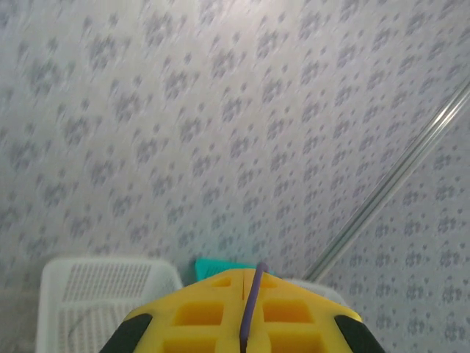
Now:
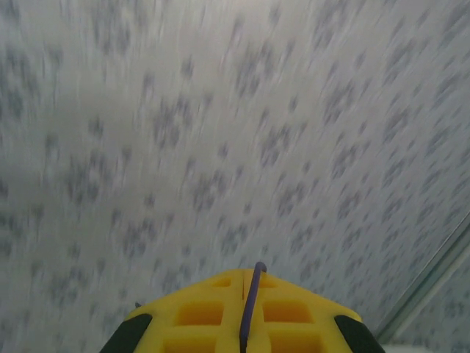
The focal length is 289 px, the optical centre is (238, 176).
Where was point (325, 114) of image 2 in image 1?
[264, 95]
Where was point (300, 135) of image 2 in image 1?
[248, 106]
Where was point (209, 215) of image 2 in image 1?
[189, 144]
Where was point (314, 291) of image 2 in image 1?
[254, 223]
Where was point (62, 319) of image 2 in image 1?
[94, 193]
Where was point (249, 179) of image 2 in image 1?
[215, 127]
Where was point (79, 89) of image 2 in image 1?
[135, 59]
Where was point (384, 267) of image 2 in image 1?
[307, 219]
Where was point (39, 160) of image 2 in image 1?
[108, 91]
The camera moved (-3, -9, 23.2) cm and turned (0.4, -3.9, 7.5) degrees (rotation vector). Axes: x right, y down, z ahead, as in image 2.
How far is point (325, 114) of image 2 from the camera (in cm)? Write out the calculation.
In image 1: (264, 95)
Lens distortion: small
Without the rotation = (264, 95) rotated by (-0.4, 3.9, -7.5) degrees = (273, 93)
Disparity in x = 273 - 325 = -52 px
Pixels from centre = 273 - 238 = 35 px
Depth = (focal length * move right - pixels from centre * move ahead) / disparity = (289 * (-3) - 35 * 23.2) / (-52) = (-867 - 812) / (-52) = -1679 / (-52) = 32.3 cm
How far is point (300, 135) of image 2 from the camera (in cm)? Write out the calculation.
In image 1: (248, 106)
Lens distortion: small
Without the rotation = (248, 106) rotated by (-0.4, 3.9, -7.5) degrees = (259, 106)
Disparity in x = 259 - 300 = -41 px
Pixels from centre = 259 - 238 = 21 px
Depth = (focal length * move right - pixels from centre * move ahead) / disparity = (289 * (-3) - 21 * 23.2) / (-41) = (-867 - 487.2) / (-41) = -1354.2 / (-41) = 33.0 cm
